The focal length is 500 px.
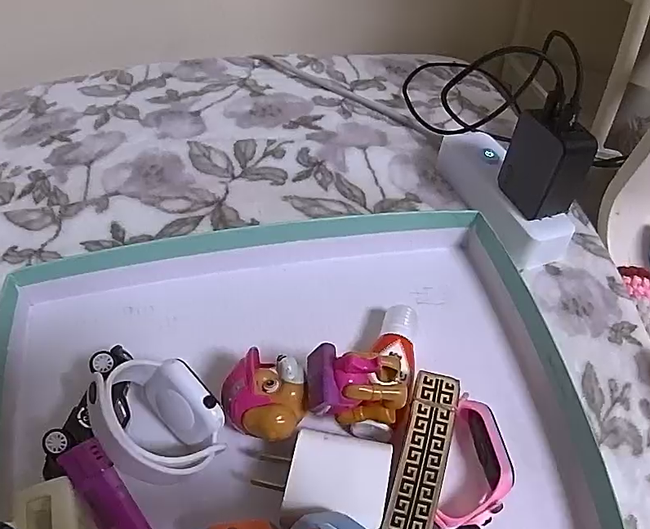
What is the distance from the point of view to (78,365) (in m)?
0.247

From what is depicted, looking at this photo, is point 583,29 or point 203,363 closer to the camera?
point 203,363

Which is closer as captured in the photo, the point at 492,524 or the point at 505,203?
the point at 492,524

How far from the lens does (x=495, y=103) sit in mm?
498

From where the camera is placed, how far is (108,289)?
0.926 feet

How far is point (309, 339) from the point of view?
271mm

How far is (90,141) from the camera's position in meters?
0.395

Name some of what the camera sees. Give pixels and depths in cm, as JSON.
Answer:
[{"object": "pink watch", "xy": [486, 457], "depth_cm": 22.2}, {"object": "white adapter", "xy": [331, 477], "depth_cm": 19.2}, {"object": "white watch", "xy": [161, 424], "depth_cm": 22.7}, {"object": "white power strip", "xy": [535, 235], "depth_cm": 31.6}, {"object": "purple bar", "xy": [120, 522], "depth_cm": 17.1}, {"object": "patterned bar", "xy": [420, 465], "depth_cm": 19.7}]

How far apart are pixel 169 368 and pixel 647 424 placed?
0.284 metres

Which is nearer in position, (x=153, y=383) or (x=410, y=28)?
(x=153, y=383)

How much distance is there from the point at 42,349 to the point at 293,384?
0.152m

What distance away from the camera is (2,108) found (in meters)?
0.447

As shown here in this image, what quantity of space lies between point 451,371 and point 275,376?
105 millimetres

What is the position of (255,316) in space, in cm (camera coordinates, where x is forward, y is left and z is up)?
(27.9, 3.8, -2.9)

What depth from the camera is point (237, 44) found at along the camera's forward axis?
0.531 meters

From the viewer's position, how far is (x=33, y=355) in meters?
0.249

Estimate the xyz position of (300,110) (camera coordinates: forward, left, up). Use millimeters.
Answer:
(435, 17, 137)

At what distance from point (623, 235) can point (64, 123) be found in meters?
0.500
